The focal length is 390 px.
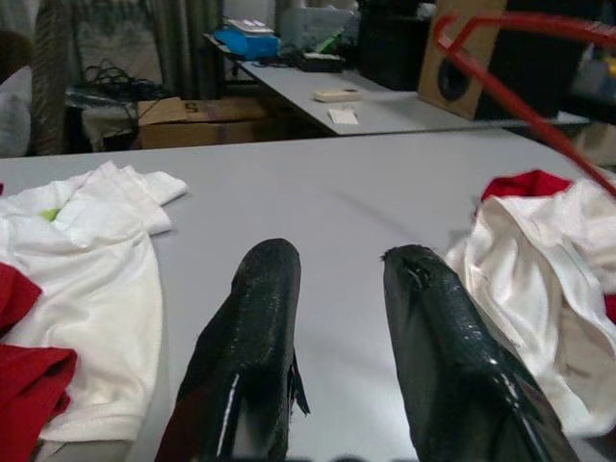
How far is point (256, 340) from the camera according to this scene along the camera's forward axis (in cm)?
6.1

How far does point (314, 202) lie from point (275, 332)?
425 millimetres

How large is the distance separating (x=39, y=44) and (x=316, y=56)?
768 millimetres

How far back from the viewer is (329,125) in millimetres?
775

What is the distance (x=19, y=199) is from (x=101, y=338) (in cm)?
22.1

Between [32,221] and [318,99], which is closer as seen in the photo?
[32,221]

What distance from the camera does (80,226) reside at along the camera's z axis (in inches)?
14.52

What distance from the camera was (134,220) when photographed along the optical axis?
39.8cm

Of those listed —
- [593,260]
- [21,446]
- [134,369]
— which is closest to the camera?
[21,446]

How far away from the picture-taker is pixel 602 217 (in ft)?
1.201

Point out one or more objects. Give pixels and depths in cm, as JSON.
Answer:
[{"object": "table", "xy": [327, 193], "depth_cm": 50.8}]

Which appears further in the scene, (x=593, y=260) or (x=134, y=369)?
(x=593, y=260)

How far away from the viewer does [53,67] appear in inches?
41.88

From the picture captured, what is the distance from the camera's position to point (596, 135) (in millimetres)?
1020

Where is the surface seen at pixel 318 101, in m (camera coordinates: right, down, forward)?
(0.015, -0.304, 0.919)

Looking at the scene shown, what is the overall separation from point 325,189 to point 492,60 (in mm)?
536

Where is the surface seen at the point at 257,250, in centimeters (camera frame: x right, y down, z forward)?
(-1.2, 0.5, 8.9)

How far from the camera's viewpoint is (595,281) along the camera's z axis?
0.281 m
